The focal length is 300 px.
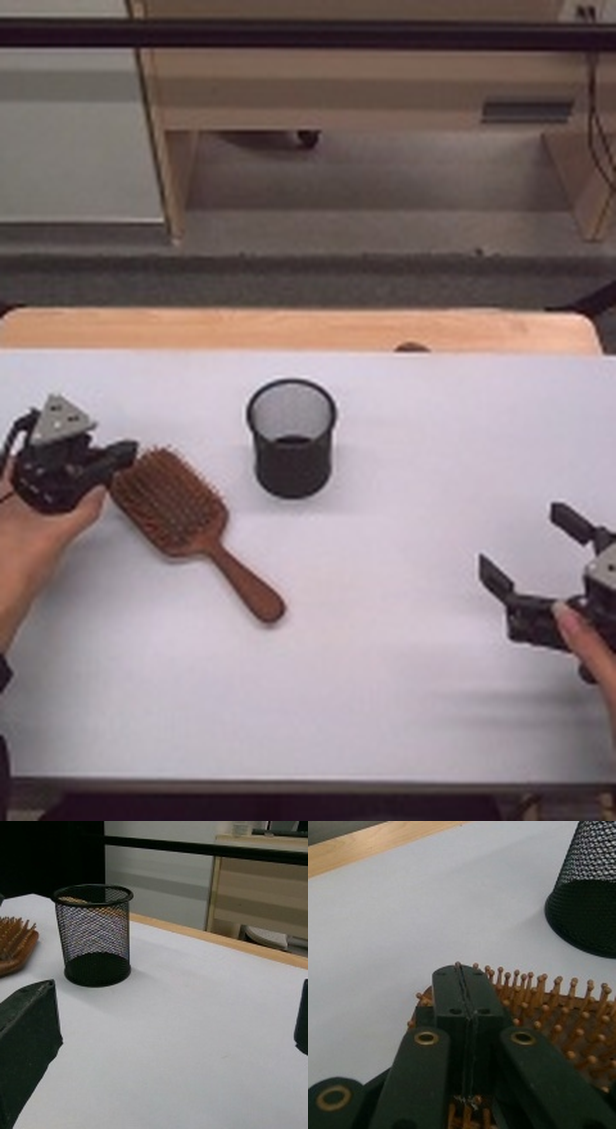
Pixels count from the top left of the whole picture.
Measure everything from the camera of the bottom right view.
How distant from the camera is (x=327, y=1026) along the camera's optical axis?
6.40 inches

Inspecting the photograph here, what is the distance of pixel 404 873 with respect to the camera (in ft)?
0.86

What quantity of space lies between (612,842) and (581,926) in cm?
5.7

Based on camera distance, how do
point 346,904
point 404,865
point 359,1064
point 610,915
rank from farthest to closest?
point 404,865
point 346,904
point 610,915
point 359,1064

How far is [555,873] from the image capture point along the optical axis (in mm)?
274

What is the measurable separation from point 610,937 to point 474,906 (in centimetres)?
9.7

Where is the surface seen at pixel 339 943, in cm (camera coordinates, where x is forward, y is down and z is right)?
(20.3, -2.3, -8.8)

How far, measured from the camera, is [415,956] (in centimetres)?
20.1

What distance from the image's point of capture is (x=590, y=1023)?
13.6cm

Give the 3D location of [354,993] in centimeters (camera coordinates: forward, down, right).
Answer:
(17.8, 1.2, -6.7)

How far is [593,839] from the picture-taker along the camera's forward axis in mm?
175

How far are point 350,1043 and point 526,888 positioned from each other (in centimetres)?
18.8

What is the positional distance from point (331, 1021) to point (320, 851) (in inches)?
9.20

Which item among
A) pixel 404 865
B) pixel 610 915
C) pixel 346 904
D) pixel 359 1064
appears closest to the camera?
pixel 359 1064

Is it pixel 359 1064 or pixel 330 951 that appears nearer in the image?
pixel 359 1064

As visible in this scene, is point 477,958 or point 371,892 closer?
point 477,958

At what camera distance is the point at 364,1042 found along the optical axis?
0.16 metres

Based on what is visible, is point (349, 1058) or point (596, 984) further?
point (596, 984)

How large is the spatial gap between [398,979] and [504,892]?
123 millimetres

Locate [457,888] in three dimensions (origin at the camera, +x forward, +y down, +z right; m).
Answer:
(0.252, -0.073, -0.005)

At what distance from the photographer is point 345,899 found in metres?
0.23

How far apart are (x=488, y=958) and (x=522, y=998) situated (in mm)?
69

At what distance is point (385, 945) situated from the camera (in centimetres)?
20.5
